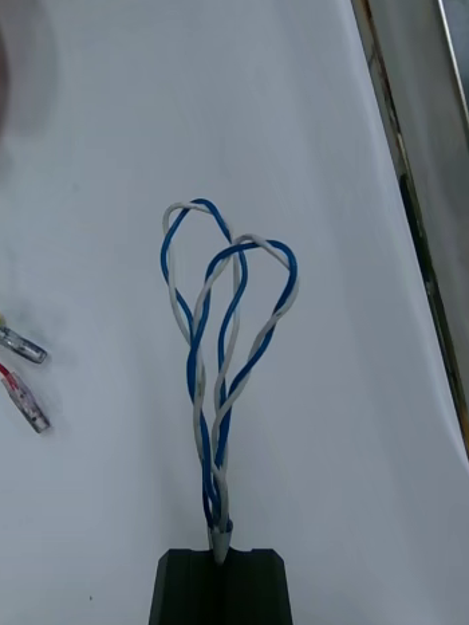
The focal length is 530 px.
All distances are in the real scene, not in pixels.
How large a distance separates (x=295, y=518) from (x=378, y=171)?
116 millimetres

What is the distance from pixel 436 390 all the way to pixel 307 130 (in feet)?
0.304

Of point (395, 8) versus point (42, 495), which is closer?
point (395, 8)

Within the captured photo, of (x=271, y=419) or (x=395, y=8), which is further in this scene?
(x=271, y=419)

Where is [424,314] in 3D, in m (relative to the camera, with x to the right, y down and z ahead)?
(0.060, 0.001, 0.170)

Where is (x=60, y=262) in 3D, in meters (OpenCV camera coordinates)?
(-0.057, -0.017, 0.172)

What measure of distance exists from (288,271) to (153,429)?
0.226 ft

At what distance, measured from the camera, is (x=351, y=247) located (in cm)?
16.9

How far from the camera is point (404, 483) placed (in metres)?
0.175

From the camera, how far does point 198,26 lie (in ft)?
0.537

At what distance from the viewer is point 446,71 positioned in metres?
0.137

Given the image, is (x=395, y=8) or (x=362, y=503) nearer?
(x=395, y=8)

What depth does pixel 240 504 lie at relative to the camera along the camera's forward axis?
0.178m

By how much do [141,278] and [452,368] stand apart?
104 mm

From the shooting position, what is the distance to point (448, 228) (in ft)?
0.508

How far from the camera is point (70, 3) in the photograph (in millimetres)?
164

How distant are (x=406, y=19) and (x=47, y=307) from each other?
0.454 feet

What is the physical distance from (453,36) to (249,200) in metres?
0.070

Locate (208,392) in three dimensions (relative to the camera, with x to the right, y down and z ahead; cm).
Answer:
(-0.9, 2.6, 17.5)

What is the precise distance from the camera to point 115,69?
166mm

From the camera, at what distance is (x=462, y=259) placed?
0.498ft
